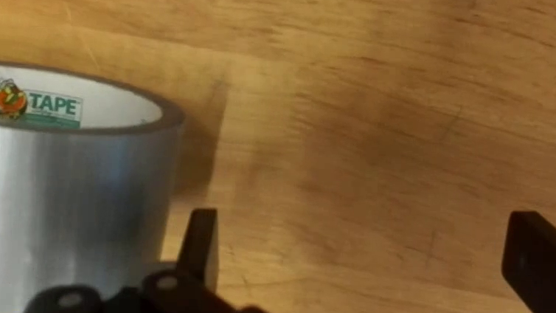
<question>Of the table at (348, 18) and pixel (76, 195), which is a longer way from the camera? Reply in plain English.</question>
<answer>Farther: the table at (348, 18)</answer>
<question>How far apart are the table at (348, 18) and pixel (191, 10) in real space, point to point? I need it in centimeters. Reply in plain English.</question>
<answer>They're about 6 centimeters apart.</answer>
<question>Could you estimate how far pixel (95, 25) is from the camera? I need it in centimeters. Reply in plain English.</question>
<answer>Pixel (95, 25) sits about 20 centimeters away.</answer>
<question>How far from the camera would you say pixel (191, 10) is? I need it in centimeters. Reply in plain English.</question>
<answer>Close to 20 centimeters.</answer>
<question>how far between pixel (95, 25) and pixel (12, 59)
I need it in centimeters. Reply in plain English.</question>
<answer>About 4 centimeters.</answer>
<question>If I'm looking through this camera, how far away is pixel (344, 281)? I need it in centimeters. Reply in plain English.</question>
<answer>Pixel (344, 281) sits about 22 centimeters away.</answer>
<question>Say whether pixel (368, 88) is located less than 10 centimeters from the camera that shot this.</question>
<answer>No</answer>
